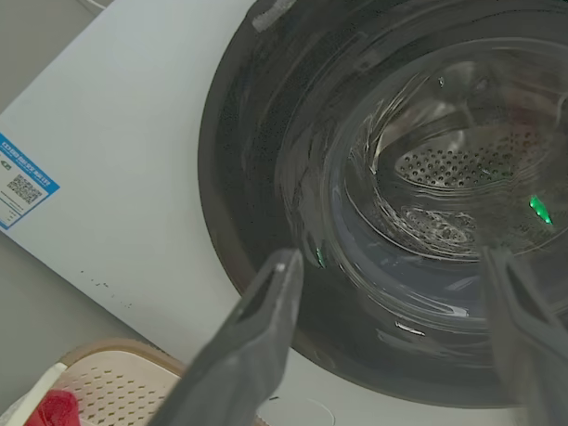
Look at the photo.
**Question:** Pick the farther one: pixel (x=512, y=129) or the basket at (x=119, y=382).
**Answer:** basket at (x=119, y=382)

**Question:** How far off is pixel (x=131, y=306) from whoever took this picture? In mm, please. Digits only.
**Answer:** 604

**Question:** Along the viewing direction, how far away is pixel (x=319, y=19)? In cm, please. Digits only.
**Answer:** 32.0

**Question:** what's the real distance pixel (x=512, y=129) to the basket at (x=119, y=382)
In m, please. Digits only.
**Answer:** 0.466

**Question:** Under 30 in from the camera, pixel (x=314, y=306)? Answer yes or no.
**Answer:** Yes

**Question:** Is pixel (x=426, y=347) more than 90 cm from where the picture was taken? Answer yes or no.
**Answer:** No

